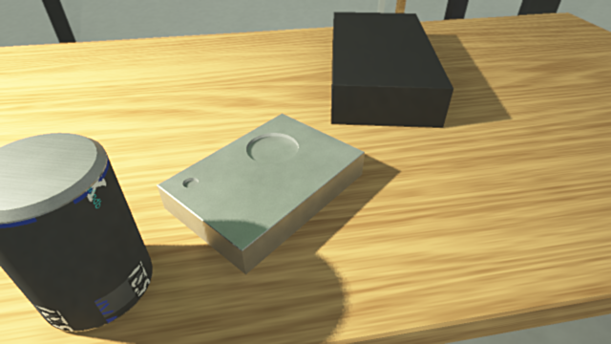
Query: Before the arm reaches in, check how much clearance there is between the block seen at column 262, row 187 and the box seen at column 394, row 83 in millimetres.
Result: 50
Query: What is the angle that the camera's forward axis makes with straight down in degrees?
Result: 50
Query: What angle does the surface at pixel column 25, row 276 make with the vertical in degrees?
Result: 0
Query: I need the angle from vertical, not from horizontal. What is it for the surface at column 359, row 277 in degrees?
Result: 90
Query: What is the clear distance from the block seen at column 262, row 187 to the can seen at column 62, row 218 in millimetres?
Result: 38
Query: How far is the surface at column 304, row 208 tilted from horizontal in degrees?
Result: 89
